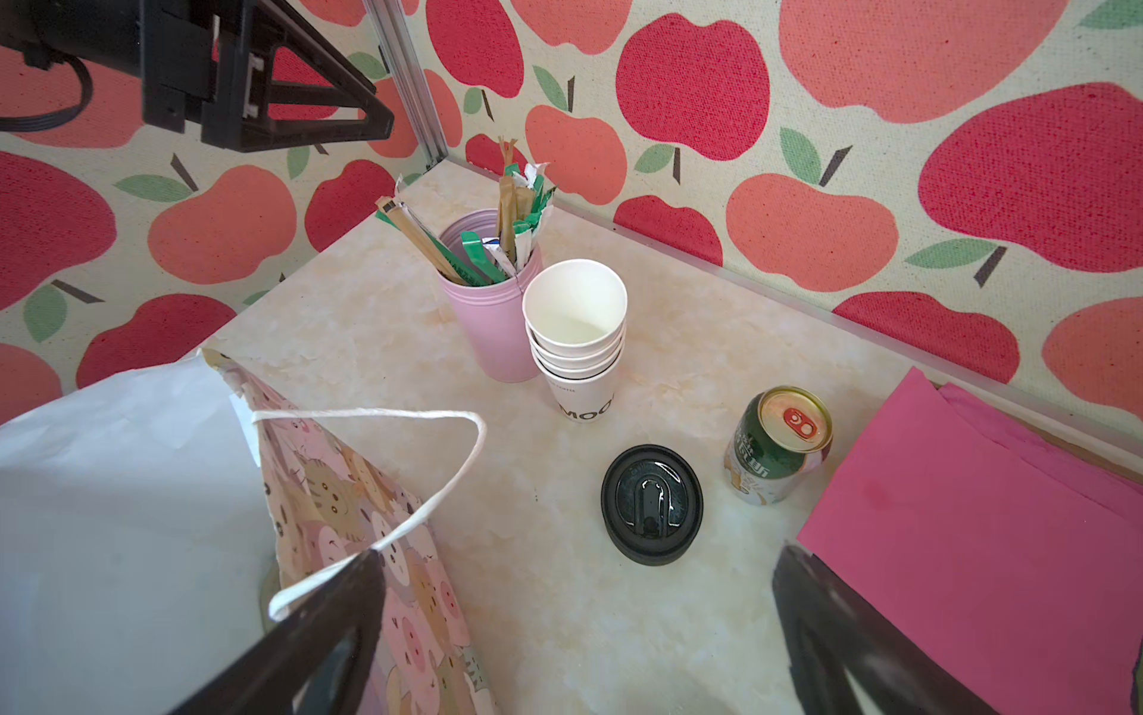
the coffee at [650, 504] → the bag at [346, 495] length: 228mm
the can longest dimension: 106mm
